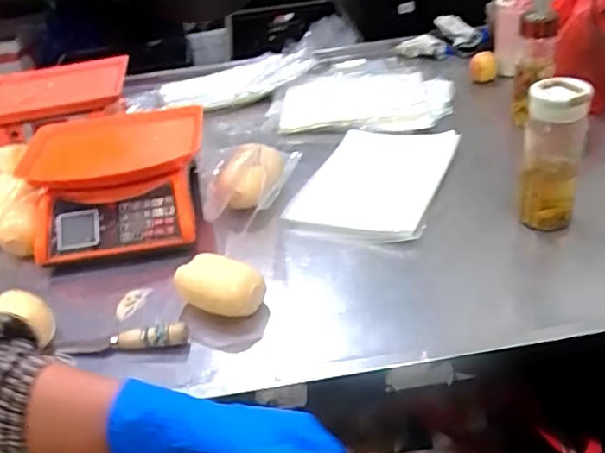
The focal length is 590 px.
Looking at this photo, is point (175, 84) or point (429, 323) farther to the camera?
point (175, 84)

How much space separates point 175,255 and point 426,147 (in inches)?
20.31

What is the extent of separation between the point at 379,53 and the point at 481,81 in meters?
0.353

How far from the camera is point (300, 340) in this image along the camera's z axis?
0.714 meters

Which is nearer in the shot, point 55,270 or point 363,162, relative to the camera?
point 55,270

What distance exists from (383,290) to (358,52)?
91.4cm

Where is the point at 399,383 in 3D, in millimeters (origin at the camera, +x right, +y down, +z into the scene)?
(106, 171, 639)

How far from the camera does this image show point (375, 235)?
2.807ft

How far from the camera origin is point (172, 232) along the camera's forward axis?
34.52 inches

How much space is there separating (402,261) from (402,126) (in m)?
0.416

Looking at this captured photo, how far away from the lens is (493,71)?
122.2 cm

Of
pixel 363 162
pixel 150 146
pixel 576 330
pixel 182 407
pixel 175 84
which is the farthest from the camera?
pixel 175 84

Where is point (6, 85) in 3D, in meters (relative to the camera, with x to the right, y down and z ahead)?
(-0.642, -0.306, 1.275)

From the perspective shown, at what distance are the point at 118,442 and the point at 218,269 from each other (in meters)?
0.400

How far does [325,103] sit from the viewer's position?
1315mm

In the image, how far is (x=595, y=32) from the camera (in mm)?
991

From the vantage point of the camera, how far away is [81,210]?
2.883 ft

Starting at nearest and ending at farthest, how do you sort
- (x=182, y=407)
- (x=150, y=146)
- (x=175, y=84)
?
1. (x=182, y=407)
2. (x=150, y=146)
3. (x=175, y=84)

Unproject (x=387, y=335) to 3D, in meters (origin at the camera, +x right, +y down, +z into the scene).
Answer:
(0.098, 0.125, 0.674)

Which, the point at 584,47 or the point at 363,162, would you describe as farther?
the point at 363,162

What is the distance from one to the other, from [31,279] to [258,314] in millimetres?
371

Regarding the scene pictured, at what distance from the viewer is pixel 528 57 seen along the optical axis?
1.048 metres

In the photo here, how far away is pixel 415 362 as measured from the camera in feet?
2.072
